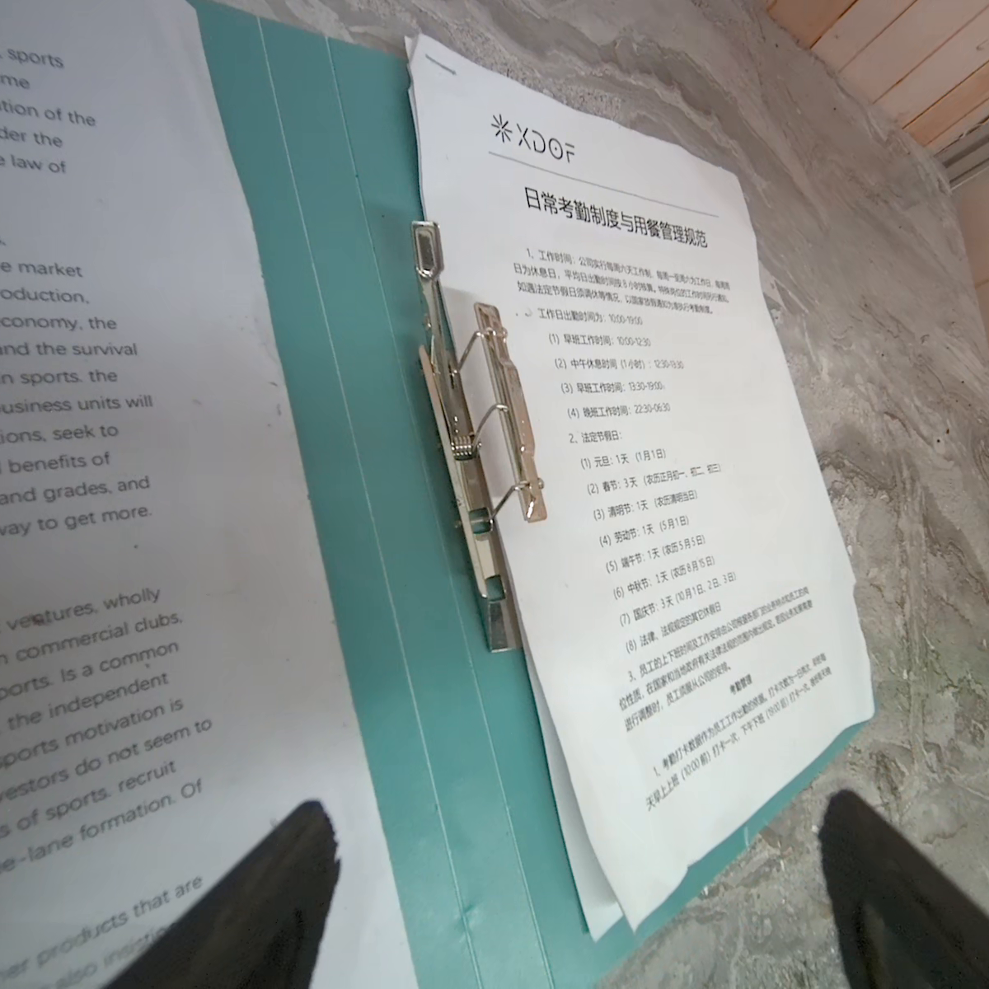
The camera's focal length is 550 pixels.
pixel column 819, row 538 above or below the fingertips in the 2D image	above
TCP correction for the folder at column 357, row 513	left by 2.5 inches, up by 0.4 inches
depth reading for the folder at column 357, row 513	6.6 inches
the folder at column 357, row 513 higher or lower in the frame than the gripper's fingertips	higher
